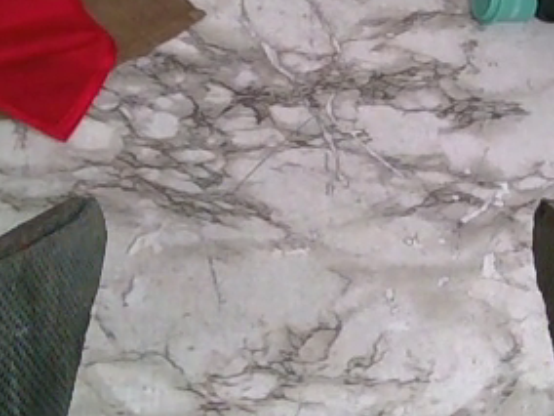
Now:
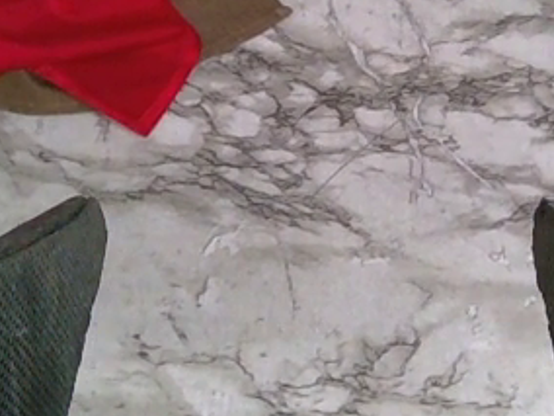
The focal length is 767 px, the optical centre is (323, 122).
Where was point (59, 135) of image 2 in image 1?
out of view
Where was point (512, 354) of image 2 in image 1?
[428, 332]
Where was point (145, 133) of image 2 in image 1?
[63, 139]
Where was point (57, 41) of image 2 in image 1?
out of view
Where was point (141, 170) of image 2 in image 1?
[61, 176]
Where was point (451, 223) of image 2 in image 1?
[367, 212]
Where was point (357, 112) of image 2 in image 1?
[273, 110]
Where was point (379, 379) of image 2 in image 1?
[304, 364]
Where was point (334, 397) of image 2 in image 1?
[262, 384]
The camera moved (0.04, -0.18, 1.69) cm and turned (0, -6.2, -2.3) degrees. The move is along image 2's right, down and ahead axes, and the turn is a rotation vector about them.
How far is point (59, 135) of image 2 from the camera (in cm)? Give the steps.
Same point in image 1: out of view, so can't triangulate
Depth by eye ≈ 45.3 cm
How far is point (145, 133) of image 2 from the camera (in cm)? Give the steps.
Same point in image 1: (63, 139)
Lens distortion: small
Without the rotation = (63, 139) rotated by (0, 6.2, 2.3) degrees = (152, 130)
Parallax in x = 152 − 145 = 7 px, too small to triangulate
Depth by eye ≈ 45.4 cm
